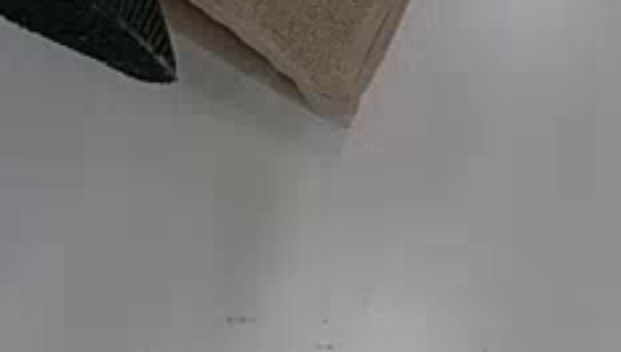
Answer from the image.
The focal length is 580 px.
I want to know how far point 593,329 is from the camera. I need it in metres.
0.386

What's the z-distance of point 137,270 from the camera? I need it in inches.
10.6

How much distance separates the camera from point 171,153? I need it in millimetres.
273

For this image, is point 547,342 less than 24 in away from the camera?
Yes

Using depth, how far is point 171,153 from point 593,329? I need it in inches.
12.3

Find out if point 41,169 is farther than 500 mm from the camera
No

